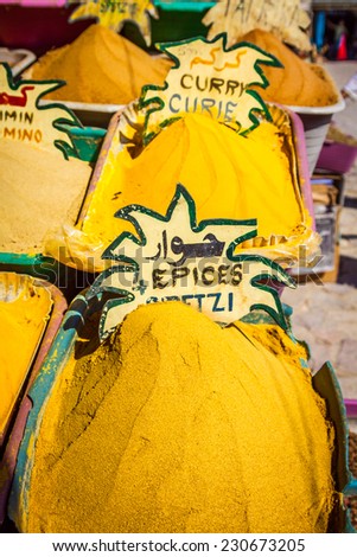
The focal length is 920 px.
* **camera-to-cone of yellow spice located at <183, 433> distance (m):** 1.16
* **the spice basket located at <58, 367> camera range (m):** 1.28
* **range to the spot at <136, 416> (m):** 1.17
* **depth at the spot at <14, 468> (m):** 1.17
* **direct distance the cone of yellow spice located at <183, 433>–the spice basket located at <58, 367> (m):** 0.23
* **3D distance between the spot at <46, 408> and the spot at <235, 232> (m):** 0.35
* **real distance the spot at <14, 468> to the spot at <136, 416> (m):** 0.17
